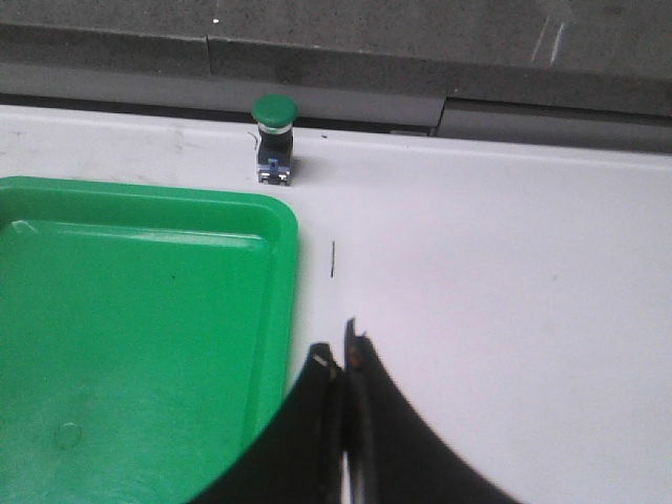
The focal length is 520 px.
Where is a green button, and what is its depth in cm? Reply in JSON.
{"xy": [274, 110], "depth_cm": 42.7}
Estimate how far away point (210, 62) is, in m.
0.469
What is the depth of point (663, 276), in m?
0.446
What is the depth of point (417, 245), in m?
0.447
